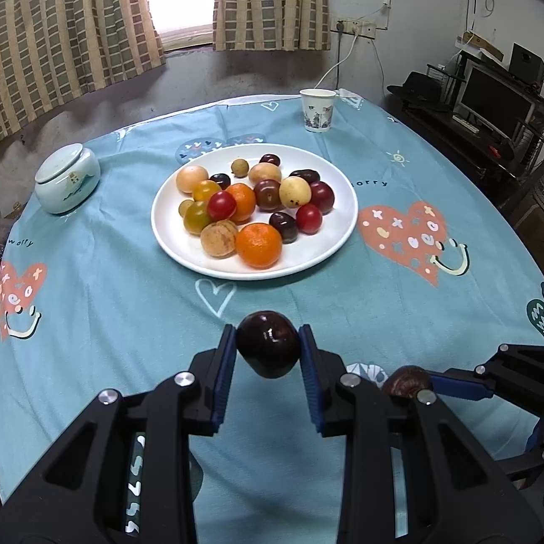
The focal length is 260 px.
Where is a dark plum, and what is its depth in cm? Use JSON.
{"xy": [267, 350], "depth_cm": 10.8}
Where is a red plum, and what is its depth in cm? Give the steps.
Pixel: (309, 219)
Edge pixels: (304, 205), (314, 233)
Span in the image = sqrt((314 - 304)**2 + (233 - 205)**2) = 30 px
True span ~ 3.5 cm
Distance from the camera = focal length * true span / span in the image = 260 * 3.5 / 30 = 30.3 cm
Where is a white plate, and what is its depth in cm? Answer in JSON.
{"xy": [174, 234], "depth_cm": 29.0}
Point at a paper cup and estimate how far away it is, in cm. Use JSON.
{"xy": [317, 110], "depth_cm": 42.1}
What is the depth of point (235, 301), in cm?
25.2
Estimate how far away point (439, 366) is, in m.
0.21
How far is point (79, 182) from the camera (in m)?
0.33
